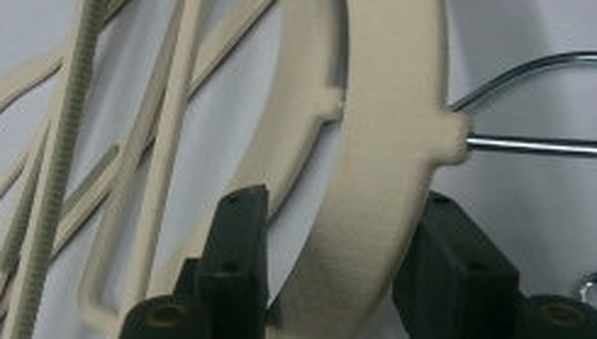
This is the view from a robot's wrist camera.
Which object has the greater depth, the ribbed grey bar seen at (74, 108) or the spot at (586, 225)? ribbed grey bar seen at (74, 108)
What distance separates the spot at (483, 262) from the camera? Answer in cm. 7.0
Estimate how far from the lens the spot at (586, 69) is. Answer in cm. 11.1
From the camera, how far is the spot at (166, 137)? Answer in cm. 15.9
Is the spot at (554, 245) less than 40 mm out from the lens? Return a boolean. false
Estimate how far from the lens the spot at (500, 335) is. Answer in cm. 6.9
